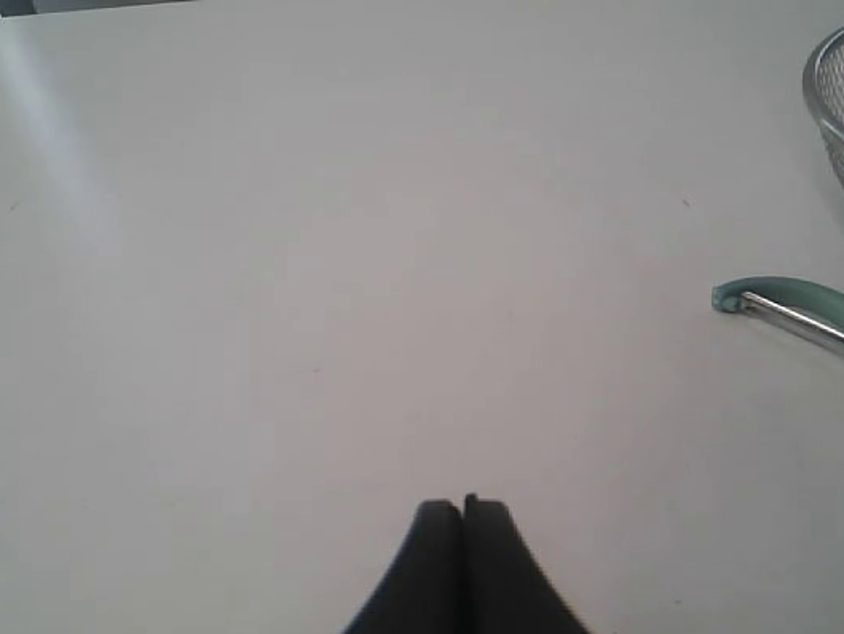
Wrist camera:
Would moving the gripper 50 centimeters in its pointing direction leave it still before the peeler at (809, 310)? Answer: No
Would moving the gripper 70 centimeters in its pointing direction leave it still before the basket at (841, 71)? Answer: No
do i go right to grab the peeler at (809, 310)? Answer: Yes
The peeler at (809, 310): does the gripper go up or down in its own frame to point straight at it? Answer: Down
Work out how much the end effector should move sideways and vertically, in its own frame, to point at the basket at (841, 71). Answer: Right by 20 centimeters / up by 6 centimeters
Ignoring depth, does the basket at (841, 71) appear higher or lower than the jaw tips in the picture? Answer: Higher
